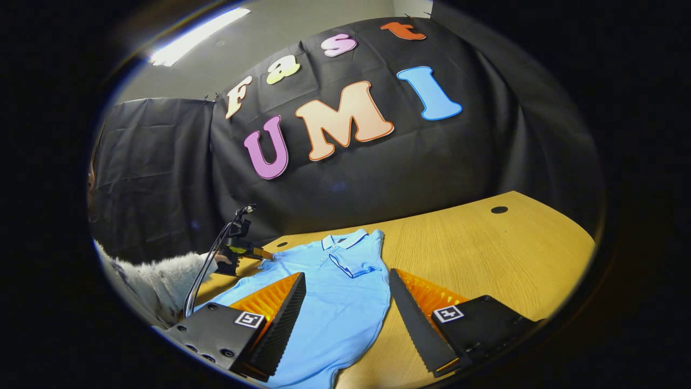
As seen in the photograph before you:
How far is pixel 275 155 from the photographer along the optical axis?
75.8 centimetres

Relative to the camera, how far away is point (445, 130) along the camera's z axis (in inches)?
19.85

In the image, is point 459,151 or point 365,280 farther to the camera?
point 459,151

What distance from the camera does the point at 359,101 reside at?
1.946 feet

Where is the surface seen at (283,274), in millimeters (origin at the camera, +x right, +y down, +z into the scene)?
(-170, 233, 411)

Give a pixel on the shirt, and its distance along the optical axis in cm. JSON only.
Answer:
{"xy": [329, 303], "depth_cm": 26.1}

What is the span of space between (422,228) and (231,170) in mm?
1060

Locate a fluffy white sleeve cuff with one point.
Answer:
(156, 278)

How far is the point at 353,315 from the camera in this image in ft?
0.705

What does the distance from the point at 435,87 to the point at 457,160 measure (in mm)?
345

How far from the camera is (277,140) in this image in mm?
728

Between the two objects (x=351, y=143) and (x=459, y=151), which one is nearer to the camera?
(x=459, y=151)

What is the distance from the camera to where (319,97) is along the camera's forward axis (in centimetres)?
63.8

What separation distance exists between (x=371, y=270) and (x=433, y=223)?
0.278 metres

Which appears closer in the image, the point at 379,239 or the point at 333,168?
the point at 379,239

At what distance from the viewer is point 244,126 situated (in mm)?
783

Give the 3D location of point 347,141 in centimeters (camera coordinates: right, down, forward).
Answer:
(0.9, -25.9, 64.8)

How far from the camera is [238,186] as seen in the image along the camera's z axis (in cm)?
88.5

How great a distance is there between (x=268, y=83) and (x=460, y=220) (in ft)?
3.783
